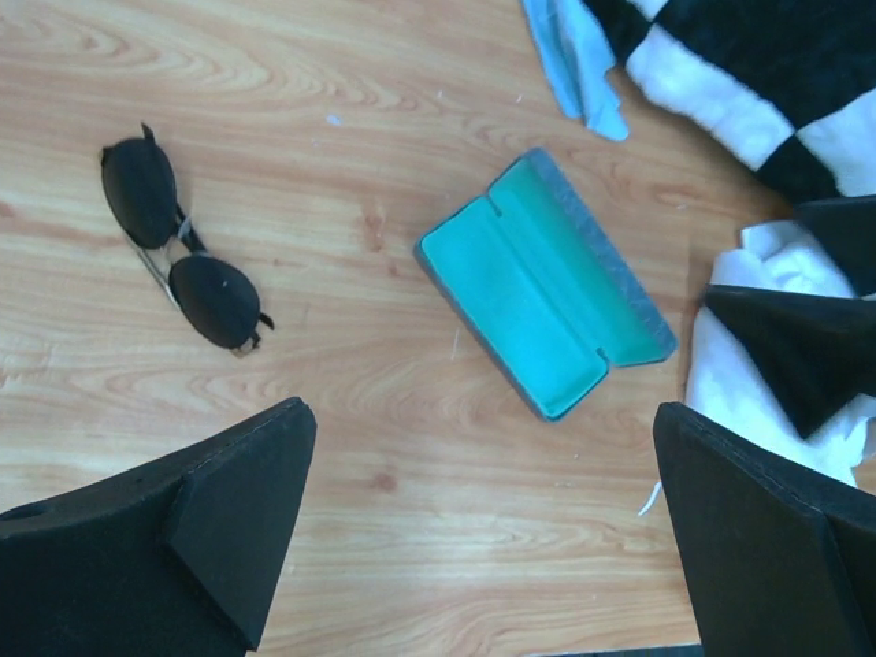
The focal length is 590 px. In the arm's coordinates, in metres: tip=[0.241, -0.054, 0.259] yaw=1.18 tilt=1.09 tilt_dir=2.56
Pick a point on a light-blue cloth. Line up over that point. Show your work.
Light-blue cloth: at (578, 58)
Spot straight below the gripper: (350, 425)
Error right in the picture ~ 0.149 m
Error up in the picture ~ 0.281 m
Picture right, in the arm's axes = (cos(yaw), sin(yaw)) = (cos(1.18), sin(1.18)) = (0.381, 0.925)
Picture up, in the arm's axes = (-sin(yaw), cos(yaw)) = (-0.925, 0.381)
Move = error right * picture right + error up * picture up = 0.149 * (0.381, 0.925) + 0.281 * (-0.925, 0.381) = (-0.203, 0.245) m
Goal = tip + move = (0.241, -0.054) + (-0.203, 0.245) = (0.038, 0.191) m
Distance to move = sqrt((-0.203)**2 + 0.245**2) = 0.318 m
Lined up before the move (within 0.02 m)? 0.318 >= 0.02, so no
